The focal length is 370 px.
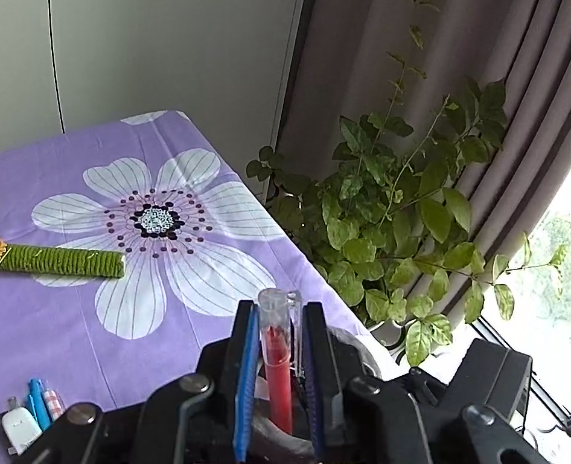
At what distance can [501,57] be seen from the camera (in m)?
0.502

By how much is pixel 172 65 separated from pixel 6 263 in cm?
54.8

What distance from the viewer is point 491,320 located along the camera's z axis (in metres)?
0.977

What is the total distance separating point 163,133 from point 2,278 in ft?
0.921

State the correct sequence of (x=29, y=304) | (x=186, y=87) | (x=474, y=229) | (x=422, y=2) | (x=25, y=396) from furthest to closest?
(x=186, y=87) > (x=474, y=229) > (x=422, y=2) > (x=29, y=304) > (x=25, y=396)

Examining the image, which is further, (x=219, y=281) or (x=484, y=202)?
(x=484, y=202)

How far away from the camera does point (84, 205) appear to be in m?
0.350

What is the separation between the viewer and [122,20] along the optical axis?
54.0cm

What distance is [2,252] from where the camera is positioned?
25.4 centimetres

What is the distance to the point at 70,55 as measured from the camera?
52.2 centimetres

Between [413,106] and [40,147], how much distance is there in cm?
62.8

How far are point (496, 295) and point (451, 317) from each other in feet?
0.433

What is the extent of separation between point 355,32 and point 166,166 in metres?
0.558

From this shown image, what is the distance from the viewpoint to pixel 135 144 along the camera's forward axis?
438 mm

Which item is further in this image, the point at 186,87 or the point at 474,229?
the point at 186,87

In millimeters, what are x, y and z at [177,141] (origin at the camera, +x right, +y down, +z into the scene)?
(-138, -115, 453)

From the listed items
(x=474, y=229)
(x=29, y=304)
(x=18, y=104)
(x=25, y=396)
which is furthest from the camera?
(x=474, y=229)

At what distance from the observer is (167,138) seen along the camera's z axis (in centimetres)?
45.7

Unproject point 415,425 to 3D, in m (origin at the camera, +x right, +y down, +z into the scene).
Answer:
(0.026, 0.039, 0.065)

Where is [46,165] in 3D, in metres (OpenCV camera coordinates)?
(-0.292, -0.078, 0.380)

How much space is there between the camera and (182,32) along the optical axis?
631 millimetres

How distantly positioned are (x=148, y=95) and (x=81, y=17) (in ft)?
0.745

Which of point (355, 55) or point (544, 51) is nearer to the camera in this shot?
point (544, 51)
